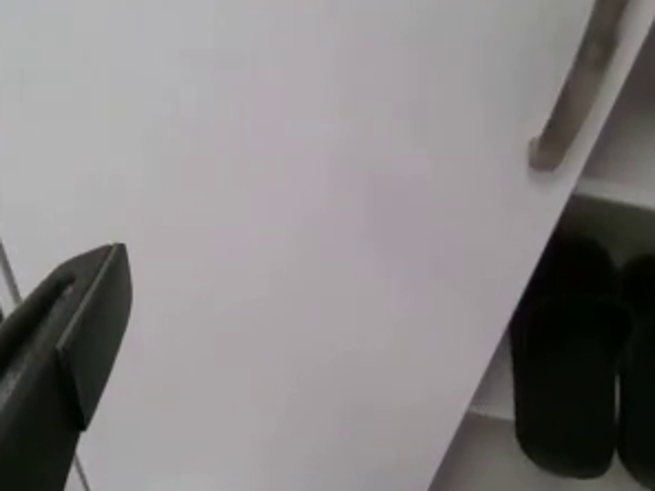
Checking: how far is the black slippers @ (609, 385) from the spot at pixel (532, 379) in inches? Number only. 1.9
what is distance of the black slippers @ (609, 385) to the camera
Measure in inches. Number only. 17.5
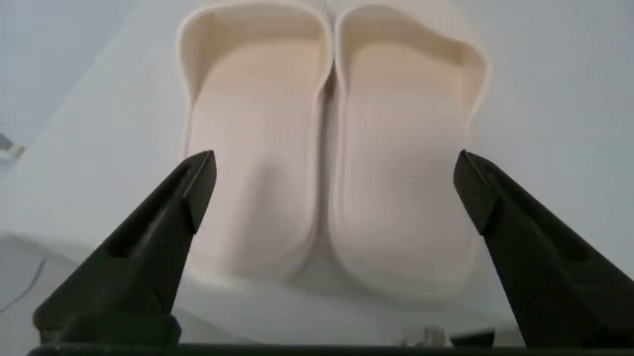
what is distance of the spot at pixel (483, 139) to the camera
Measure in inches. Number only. 8.8
